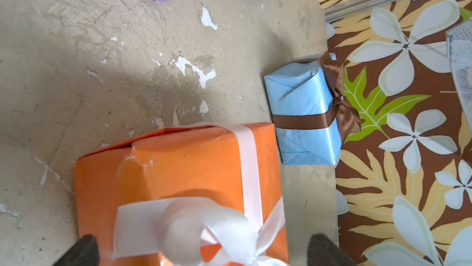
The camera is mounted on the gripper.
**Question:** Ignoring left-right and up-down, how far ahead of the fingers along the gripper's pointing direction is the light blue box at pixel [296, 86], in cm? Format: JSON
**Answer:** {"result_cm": 26.0}

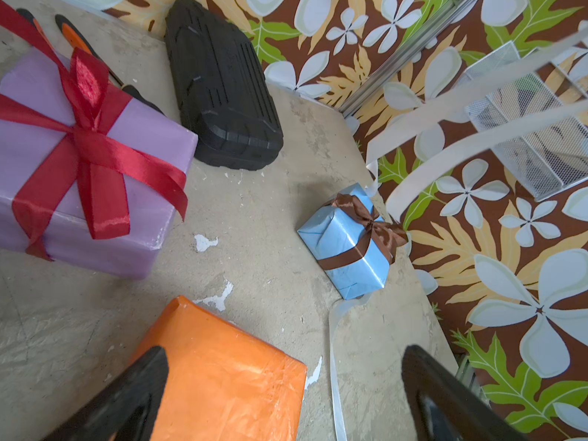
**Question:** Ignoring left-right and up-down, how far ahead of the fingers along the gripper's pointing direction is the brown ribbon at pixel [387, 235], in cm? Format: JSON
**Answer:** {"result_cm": 29.4}

